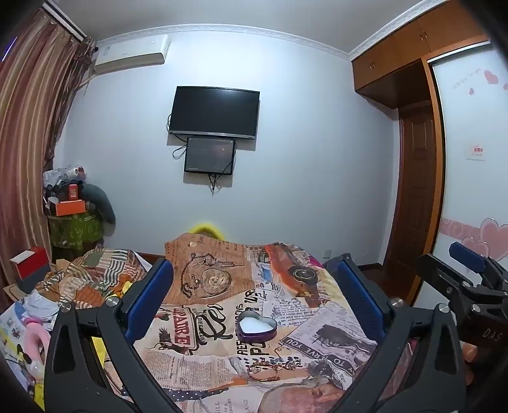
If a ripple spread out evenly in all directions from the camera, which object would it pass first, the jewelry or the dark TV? the jewelry
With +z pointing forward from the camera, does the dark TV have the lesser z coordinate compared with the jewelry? no
